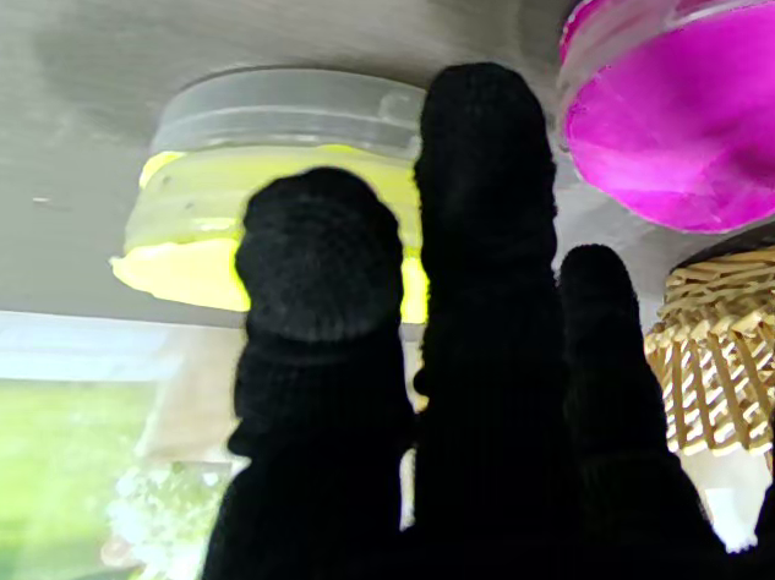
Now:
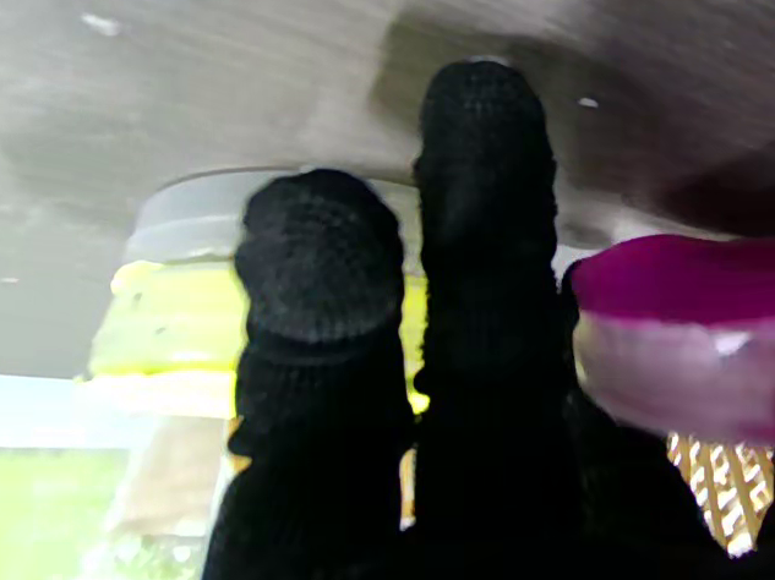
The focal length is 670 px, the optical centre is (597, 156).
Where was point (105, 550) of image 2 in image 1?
[138, 474]
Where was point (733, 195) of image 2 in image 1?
hidden
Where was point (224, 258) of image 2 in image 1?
[242, 144]
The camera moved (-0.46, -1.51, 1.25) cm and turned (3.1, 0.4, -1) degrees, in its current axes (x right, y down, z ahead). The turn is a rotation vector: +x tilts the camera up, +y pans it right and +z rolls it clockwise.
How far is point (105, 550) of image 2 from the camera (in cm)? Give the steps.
In image 1: (138, 474)
Lens distortion: too large to triangulate
Depth: about 36.2 cm
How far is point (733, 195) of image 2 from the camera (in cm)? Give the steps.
In image 1: hidden, so can't triangulate
Depth: about 14.4 cm
